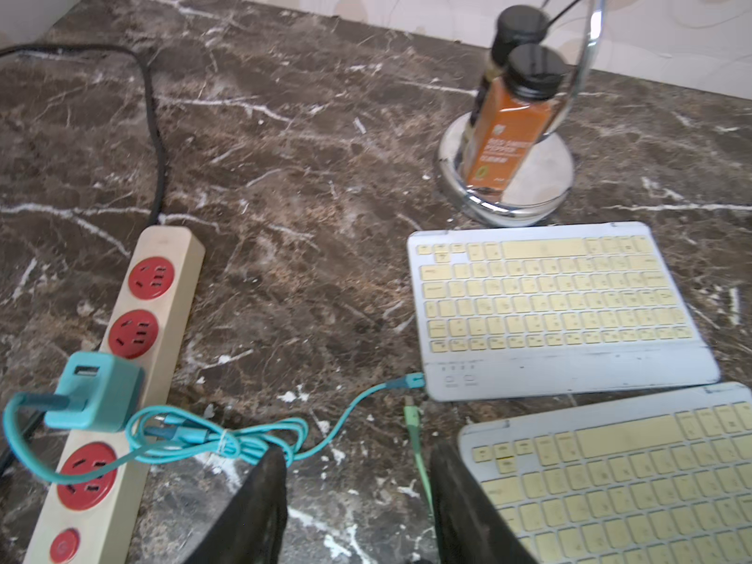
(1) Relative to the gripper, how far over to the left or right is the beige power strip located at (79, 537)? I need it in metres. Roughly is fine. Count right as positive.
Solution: -0.17
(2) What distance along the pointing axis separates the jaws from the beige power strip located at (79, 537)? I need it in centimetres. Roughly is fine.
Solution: 4
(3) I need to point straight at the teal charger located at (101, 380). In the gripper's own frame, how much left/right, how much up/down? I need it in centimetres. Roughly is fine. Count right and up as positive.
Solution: [-15, -4]
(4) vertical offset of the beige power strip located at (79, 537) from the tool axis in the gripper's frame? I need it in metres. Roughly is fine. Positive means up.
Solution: -0.13
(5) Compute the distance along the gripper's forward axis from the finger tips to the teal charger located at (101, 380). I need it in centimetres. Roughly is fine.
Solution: 8
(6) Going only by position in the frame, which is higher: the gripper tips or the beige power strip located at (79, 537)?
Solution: the gripper tips
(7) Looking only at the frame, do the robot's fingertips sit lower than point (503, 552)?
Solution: no
